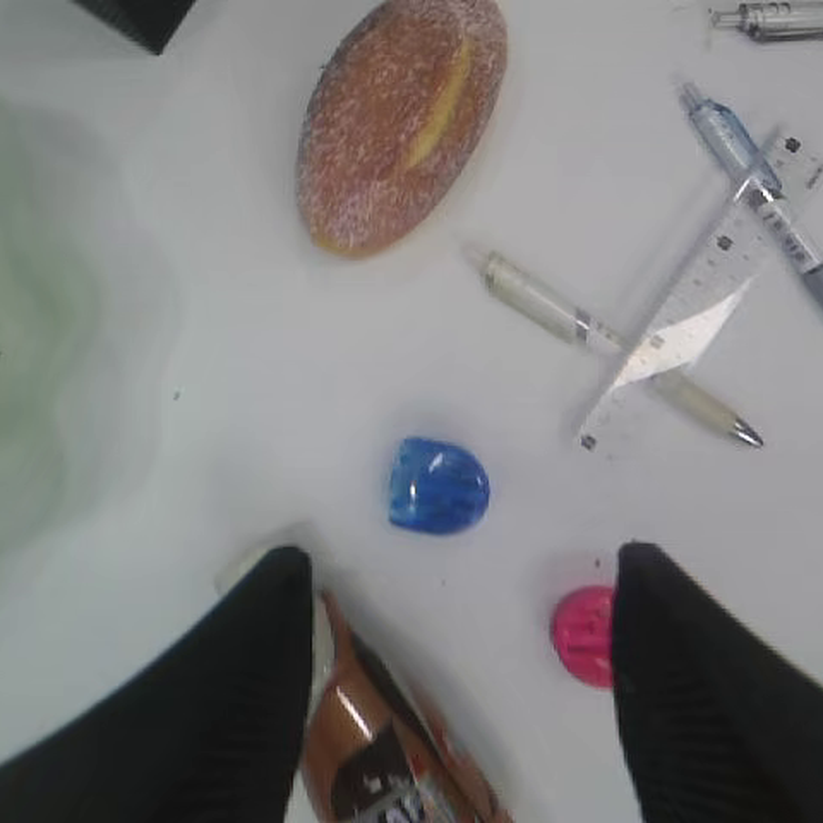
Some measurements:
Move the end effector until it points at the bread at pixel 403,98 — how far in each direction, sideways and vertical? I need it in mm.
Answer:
Left by 20 mm; up by 59 mm
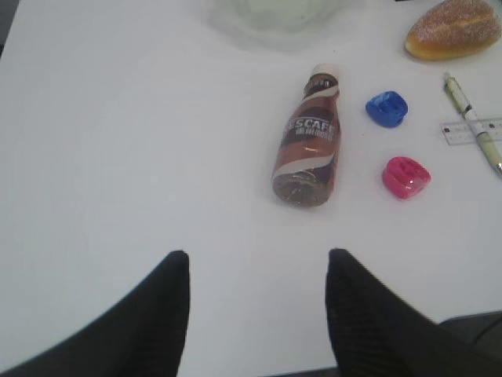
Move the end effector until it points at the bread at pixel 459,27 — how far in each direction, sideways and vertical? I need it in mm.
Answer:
Right by 231 mm; up by 70 mm
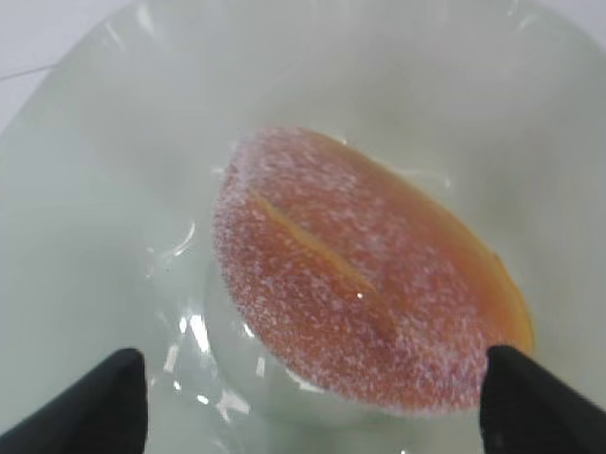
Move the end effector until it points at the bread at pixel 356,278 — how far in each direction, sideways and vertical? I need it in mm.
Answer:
Right by 11 mm; up by 10 mm
